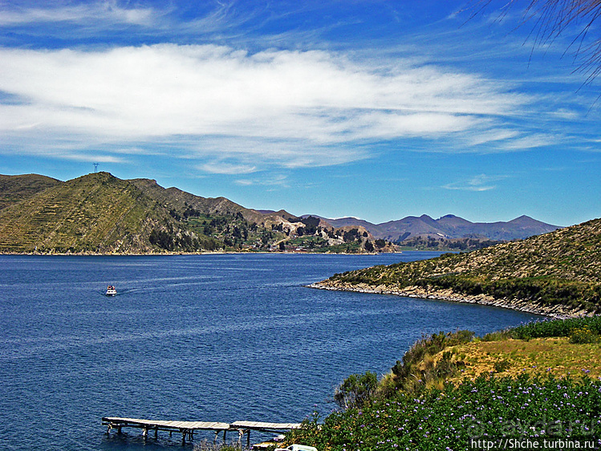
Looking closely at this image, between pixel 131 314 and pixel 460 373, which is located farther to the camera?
pixel 131 314

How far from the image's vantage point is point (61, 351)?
47562 mm

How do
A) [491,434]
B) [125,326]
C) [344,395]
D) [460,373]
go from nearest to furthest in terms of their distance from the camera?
[491,434]
[460,373]
[344,395]
[125,326]

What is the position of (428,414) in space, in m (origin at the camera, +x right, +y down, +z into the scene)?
(4.31, 6.35, 15.54)

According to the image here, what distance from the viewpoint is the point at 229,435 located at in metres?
27.5

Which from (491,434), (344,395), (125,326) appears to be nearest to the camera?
(491,434)

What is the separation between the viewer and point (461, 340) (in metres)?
27.4

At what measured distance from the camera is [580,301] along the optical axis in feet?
229

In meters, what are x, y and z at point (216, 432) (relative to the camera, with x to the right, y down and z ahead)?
(-4.98, 12.26, 27.33)

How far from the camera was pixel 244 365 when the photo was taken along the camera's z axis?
41938mm

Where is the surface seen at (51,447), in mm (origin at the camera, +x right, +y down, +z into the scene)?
(-13849, 12352, 25750)

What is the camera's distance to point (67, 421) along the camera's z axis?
29.2 meters

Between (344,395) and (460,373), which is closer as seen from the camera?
(460,373)

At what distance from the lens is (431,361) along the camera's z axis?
77.0ft

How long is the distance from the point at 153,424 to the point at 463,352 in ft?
60.8

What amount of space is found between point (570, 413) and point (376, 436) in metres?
5.87

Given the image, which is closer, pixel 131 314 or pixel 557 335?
pixel 557 335

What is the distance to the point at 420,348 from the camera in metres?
27.3

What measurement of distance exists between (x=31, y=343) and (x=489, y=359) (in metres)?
49.0

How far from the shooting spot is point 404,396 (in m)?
18.6

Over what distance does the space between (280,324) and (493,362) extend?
46.2m

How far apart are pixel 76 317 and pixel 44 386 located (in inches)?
1481

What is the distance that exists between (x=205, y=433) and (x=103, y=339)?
100 feet
